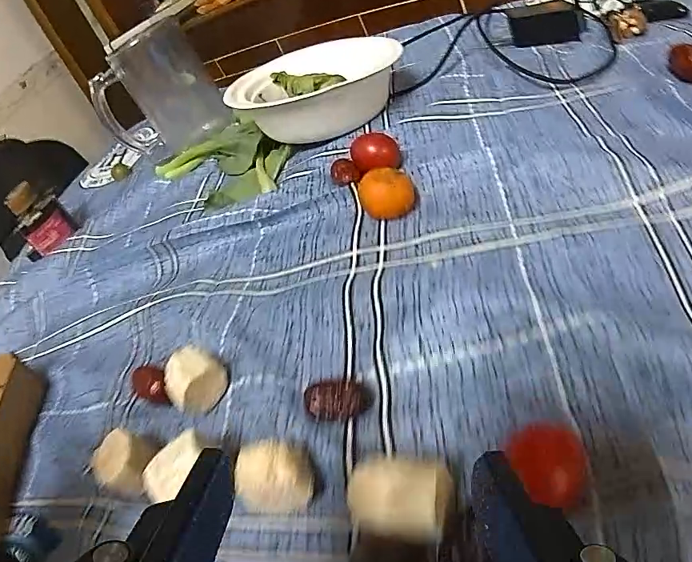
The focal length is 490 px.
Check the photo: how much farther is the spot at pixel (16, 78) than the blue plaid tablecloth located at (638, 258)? 108.8 centimetres
